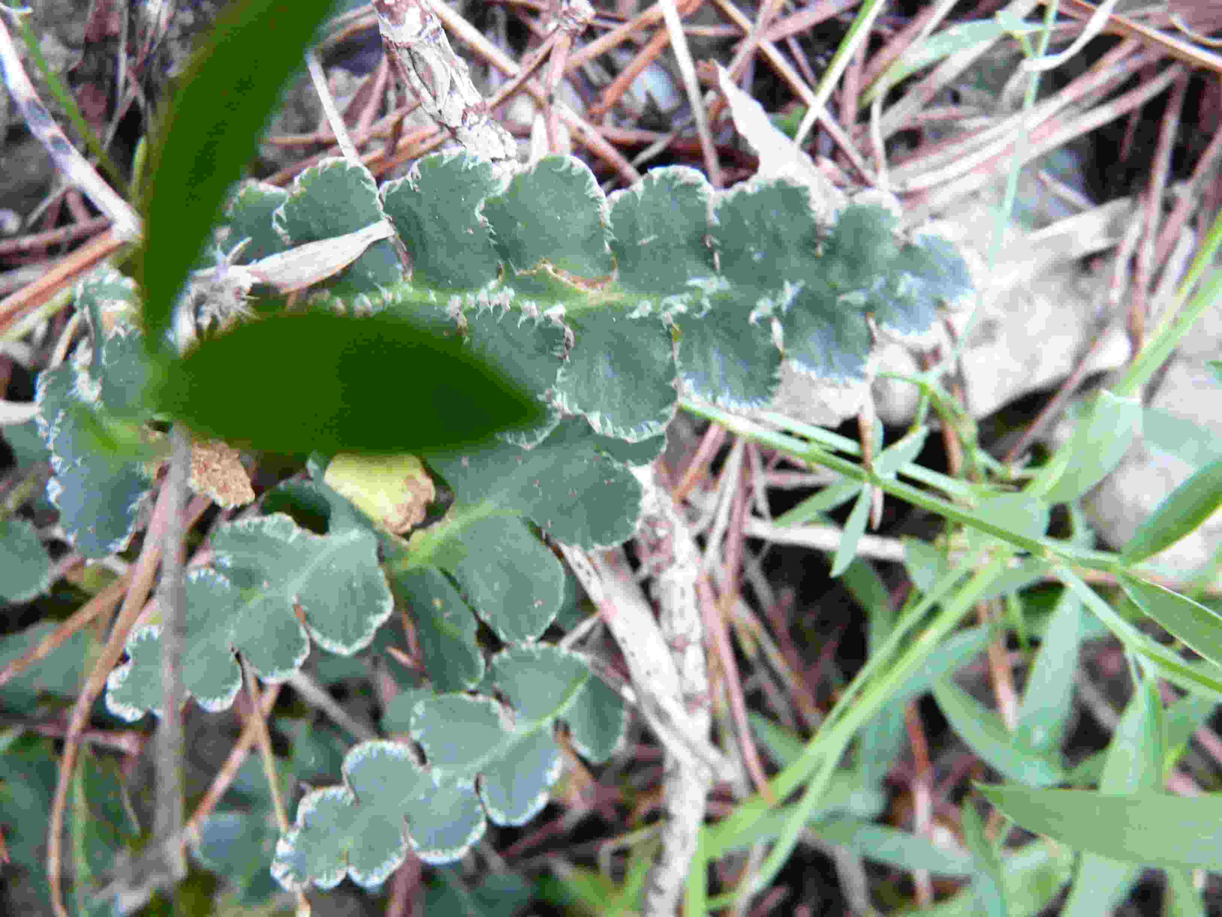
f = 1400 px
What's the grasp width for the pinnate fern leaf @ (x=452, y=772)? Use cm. Close to 1.4 centimetres.
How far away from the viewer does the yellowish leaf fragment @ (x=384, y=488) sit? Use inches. Maybe 4.9 inches.
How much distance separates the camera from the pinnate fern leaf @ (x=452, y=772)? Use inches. It's 5.1 inches away.
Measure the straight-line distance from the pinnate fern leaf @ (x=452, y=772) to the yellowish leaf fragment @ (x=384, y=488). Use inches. Close to 1.1 inches.
